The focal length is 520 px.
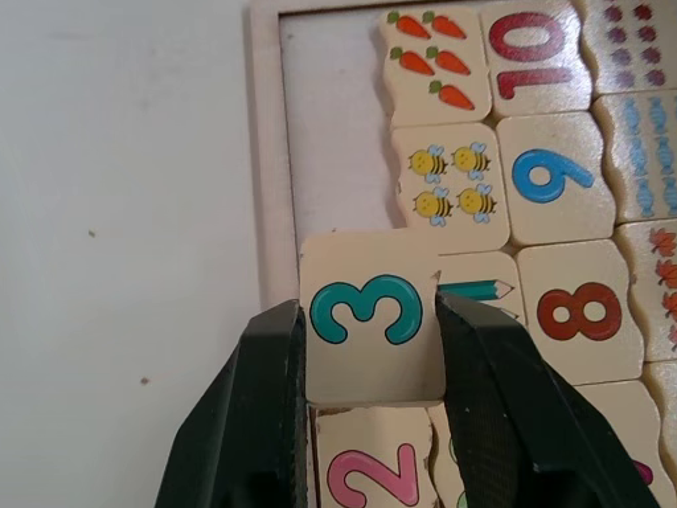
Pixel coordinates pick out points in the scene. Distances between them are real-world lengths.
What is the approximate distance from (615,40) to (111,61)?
0.471 ft

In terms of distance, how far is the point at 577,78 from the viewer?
145 millimetres

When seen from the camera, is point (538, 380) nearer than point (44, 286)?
Yes

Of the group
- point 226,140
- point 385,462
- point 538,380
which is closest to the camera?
point 538,380

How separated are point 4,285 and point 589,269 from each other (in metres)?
0.153

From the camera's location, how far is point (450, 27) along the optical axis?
148 millimetres

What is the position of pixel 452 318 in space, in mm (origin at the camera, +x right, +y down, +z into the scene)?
(19, 11, 89)

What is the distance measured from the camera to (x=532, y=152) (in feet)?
0.461

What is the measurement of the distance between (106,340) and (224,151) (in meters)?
0.059

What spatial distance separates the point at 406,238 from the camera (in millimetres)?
103

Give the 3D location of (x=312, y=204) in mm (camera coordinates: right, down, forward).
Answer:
(-7, -13, 140)

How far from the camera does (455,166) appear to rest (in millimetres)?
139

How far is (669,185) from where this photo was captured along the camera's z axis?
0.139 meters

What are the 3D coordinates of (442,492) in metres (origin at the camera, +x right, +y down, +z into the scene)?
(0.025, 0.057, 0.123)

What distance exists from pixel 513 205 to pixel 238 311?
0.077 m

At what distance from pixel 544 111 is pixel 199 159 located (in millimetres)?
95

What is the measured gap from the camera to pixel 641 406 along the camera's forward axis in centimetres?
12.8

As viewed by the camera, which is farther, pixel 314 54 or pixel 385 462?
pixel 314 54

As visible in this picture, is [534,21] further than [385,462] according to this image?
Yes

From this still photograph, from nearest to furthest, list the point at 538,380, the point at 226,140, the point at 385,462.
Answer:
the point at 538,380 < the point at 385,462 < the point at 226,140

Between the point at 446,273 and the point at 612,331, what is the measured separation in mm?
44

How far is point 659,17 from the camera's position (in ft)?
0.493

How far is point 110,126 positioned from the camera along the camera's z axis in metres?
0.145
